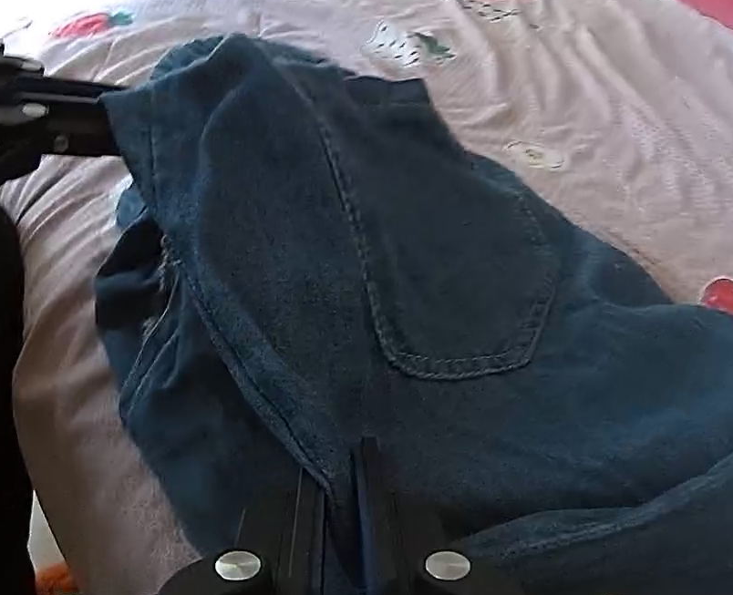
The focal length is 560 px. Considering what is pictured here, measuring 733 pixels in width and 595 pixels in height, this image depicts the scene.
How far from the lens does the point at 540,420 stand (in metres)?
0.140

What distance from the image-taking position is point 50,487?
182 millimetres

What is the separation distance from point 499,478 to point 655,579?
0.048 meters

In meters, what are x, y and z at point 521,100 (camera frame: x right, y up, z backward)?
(0.106, 0.134, -0.355)

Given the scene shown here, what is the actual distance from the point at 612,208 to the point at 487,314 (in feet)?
0.542

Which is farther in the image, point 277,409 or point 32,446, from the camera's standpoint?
point 32,446

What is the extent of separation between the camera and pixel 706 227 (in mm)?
272

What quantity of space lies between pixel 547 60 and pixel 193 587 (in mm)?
446

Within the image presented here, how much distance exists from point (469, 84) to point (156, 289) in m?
0.273

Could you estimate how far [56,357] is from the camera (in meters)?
0.204

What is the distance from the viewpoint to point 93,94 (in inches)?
6.19

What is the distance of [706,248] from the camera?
26.0 centimetres

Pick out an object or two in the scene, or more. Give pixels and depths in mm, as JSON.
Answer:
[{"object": "blue denim pants", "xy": [432, 302], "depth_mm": 150}]

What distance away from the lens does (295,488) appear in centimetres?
9.9

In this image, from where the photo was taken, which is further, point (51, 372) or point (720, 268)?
point (720, 268)

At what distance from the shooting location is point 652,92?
0.392m

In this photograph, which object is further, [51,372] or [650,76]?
[650,76]

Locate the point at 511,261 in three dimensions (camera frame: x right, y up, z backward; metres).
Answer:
(0.044, 0.011, -0.166)
